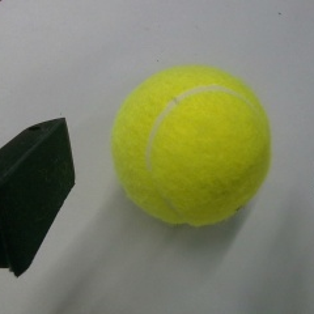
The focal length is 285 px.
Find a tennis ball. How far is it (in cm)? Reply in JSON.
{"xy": [191, 145], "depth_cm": 9.0}
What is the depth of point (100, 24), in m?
0.193
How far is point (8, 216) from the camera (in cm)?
6.5
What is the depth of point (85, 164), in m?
0.148
